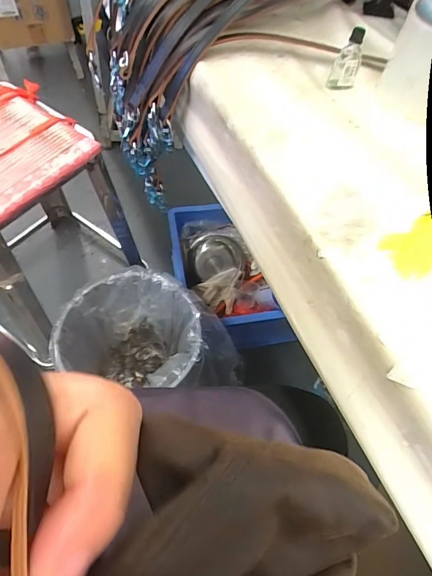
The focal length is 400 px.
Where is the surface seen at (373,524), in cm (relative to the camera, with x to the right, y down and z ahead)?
(4.0, 5.9, 10.0)

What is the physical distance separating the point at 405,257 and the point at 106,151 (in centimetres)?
131.0

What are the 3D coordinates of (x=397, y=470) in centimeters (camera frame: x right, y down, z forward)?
(11.6, 11.6, 25.2)

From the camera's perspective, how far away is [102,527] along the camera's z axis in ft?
0.298

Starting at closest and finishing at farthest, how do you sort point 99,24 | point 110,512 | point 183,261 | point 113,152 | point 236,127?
point 110,512 → point 236,127 → point 99,24 → point 183,261 → point 113,152

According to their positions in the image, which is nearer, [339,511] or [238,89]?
[339,511]

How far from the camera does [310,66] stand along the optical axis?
1.250 ft

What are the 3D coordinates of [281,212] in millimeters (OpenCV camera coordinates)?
(50, -57, 302)

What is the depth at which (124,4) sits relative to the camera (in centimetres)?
46.2

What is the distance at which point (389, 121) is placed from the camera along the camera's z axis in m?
0.336

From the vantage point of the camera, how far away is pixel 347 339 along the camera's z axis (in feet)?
0.887

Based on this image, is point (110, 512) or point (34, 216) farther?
point (34, 216)

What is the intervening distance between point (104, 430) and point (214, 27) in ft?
1.264

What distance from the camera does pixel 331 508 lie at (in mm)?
99

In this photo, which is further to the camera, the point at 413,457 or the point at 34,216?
the point at 34,216

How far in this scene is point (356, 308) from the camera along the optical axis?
0.252m

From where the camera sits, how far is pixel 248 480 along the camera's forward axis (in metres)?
0.097

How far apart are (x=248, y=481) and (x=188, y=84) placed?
1.245 feet

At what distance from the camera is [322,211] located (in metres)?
0.276

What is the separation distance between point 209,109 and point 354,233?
188 millimetres

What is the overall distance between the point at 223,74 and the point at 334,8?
0.195 metres

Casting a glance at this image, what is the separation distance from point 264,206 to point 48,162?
1.466ft

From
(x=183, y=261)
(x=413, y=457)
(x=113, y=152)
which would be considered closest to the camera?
(x=413, y=457)
